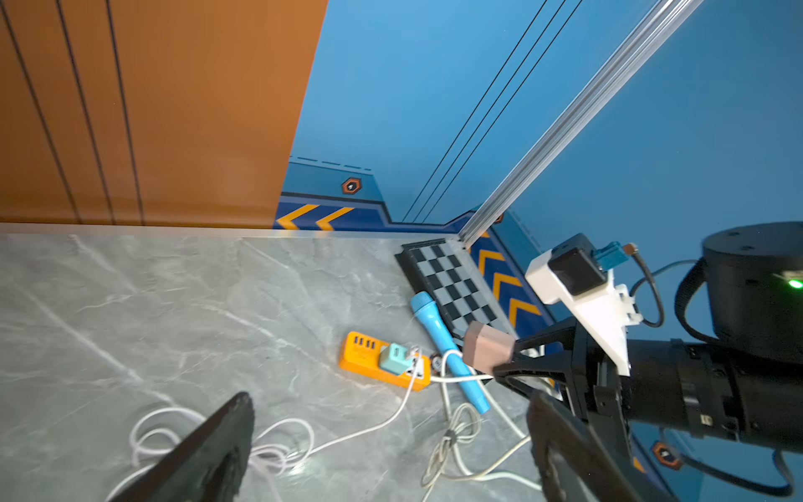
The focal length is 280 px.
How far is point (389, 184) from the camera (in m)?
0.62
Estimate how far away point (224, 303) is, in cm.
43.4
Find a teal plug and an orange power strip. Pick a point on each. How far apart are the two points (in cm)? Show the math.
Teal plug: at (394, 361), depth ≈ 42.9 cm
Orange power strip: at (364, 347), depth ≈ 46.6 cm
Gap across the image ≈ 5.1 cm
Depth gap = 46.6 - 42.9 = 3.7 cm
Distance = √(gap across the image² + depth gap²) = √(5.1² + 3.7²) = 6.3 cm
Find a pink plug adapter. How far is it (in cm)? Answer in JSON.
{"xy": [486, 342], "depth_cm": 28.0}
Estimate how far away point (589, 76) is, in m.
0.61
